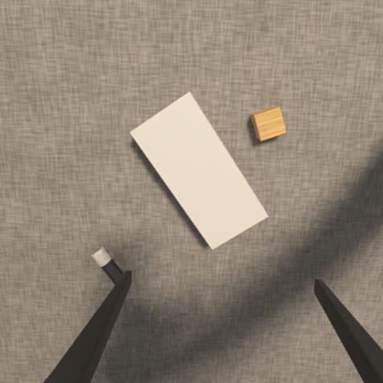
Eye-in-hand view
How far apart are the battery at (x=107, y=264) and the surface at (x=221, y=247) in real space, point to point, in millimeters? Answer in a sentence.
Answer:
The 3D distance between the battery at (x=107, y=264) and the surface at (x=221, y=247) comes to 152 millimeters.
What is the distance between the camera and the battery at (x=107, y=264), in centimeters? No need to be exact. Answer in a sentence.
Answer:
The camera sees the battery at (x=107, y=264) at a depth of 46 centimeters.
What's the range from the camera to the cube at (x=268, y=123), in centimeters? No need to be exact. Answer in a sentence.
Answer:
In camera coordinates, the cube at (x=268, y=123) has a depth of 39 centimeters.
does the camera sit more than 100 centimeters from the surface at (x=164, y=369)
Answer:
no
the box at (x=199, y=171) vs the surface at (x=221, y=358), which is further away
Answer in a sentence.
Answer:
Comparing how far the box at (x=199, y=171) and the surface at (x=221, y=358) are from the camera, the farther is the surface at (x=221, y=358).
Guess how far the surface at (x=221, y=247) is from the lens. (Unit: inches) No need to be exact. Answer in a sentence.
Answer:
The camera sees the surface at (x=221, y=247) at a depth of 18 inches.
